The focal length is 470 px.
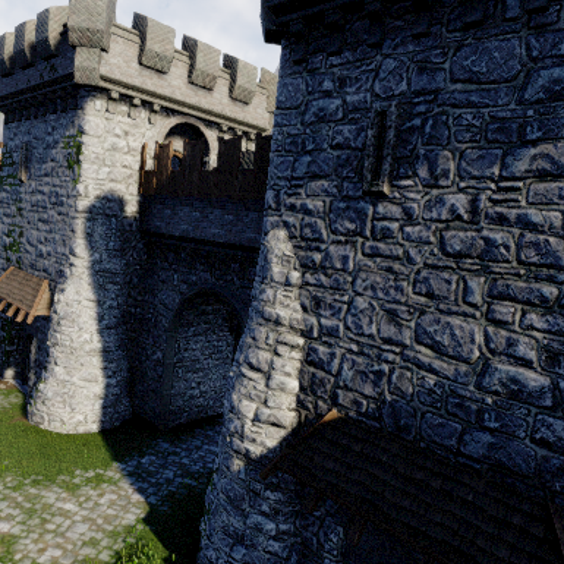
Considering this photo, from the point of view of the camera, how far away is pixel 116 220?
64.4 feet

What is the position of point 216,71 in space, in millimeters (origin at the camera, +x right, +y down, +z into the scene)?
(-3082, -9767, 21083)

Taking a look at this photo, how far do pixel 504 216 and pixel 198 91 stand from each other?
16913mm

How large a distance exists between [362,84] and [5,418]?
1927cm

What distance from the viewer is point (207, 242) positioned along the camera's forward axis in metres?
17.6

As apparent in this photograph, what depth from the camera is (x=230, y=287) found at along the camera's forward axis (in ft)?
57.2

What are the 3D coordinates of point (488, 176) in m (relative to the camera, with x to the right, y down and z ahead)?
(3.60, -1.87, 8.35)

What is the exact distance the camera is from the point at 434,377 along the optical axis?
9072 millimetres

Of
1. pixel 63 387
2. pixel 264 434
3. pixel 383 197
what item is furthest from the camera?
pixel 63 387

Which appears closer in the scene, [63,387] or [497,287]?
[497,287]

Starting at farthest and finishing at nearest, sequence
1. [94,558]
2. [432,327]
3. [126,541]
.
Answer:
[126,541], [94,558], [432,327]

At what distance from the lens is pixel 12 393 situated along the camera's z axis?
2206cm

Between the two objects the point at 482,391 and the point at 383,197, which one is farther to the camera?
the point at 383,197

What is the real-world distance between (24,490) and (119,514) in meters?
3.38

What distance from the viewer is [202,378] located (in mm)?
21650

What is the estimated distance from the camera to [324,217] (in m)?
10.6

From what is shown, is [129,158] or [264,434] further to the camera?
[129,158]

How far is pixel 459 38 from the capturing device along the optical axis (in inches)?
338

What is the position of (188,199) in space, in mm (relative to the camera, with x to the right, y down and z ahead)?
(-3749, -3280, 18252)

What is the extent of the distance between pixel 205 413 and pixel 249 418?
452 inches

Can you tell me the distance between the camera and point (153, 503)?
15.2m

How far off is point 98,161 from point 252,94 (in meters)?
8.75

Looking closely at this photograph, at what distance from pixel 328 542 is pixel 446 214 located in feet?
24.2
